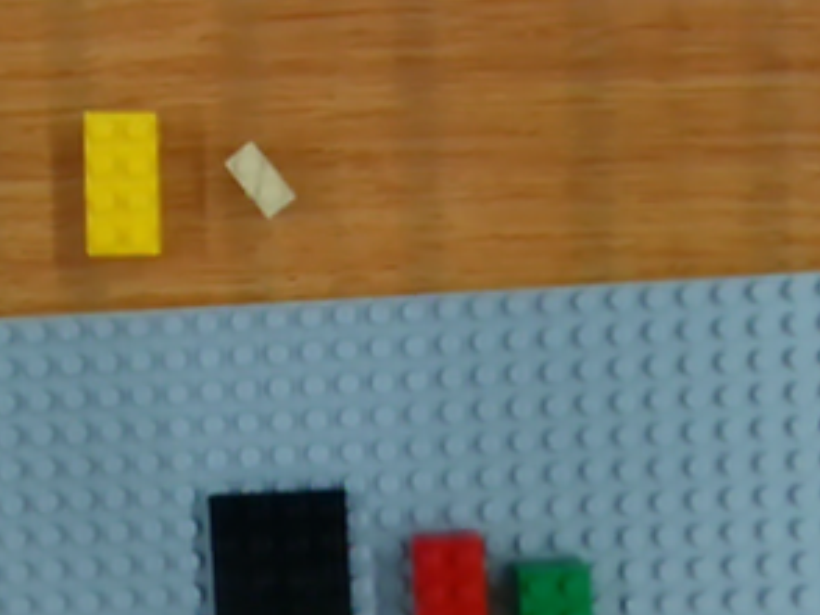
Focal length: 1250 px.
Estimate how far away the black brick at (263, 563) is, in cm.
28.5
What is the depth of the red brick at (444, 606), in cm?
27.8
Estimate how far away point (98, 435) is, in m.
0.293
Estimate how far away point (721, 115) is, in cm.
28.8
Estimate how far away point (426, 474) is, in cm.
29.2
